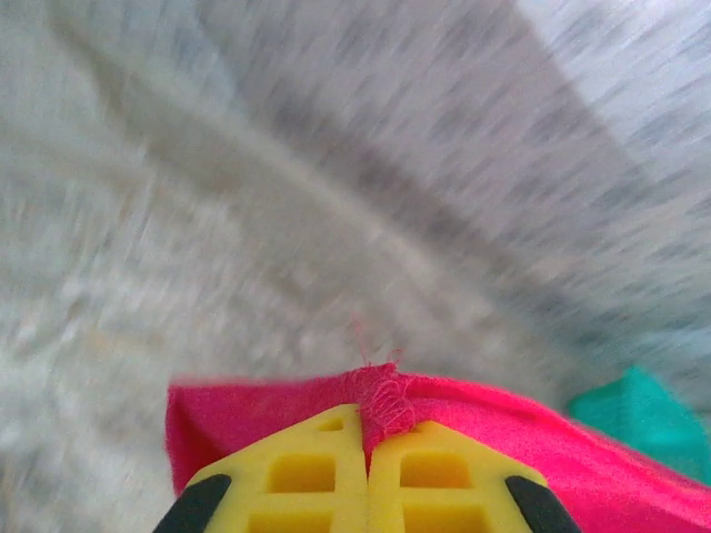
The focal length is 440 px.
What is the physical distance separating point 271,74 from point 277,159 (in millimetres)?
91

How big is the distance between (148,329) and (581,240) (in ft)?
1.523

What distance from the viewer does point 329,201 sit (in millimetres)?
506

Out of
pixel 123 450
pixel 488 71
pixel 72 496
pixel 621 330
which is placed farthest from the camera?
pixel 621 330

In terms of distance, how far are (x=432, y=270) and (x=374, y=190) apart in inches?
5.31

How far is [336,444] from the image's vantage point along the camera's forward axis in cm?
7.3

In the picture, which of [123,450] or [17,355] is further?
[123,450]

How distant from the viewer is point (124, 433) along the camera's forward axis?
0.328 metres

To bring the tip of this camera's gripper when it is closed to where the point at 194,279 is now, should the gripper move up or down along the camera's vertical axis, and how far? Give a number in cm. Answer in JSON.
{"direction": "up", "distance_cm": 2.4}

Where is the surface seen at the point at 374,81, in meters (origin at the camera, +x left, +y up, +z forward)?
(-0.013, 0.168, 0.394)

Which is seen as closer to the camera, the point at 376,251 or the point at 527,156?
the point at 527,156

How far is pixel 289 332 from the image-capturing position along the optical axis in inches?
16.98

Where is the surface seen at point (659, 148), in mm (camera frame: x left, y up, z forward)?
(-261, 104, 377)

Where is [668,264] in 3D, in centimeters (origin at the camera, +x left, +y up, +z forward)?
(-35.8, 0.3, 50.3)

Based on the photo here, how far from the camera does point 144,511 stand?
12.67 inches

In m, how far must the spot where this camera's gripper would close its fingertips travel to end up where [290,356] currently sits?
0.343

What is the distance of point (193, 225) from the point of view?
403 mm

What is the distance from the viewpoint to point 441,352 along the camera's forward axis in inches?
21.51

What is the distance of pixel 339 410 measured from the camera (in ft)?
0.283

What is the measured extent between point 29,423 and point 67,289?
9.7 cm

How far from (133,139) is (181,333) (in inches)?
7.15

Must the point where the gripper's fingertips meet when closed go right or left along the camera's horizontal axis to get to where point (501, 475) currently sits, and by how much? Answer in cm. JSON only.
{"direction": "right", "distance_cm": 1.9}

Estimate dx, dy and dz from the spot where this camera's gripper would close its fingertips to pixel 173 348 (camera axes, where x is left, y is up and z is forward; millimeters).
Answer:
(158, -33, 271)

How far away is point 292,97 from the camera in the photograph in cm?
43.3

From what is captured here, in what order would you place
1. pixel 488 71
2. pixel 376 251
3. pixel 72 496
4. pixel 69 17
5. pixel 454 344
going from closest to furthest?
pixel 72 496
pixel 488 71
pixel 69 17
pixel 376 251
pixel 454 344

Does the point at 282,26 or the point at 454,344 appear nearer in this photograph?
the point at 282,26

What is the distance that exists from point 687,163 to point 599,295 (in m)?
0.249
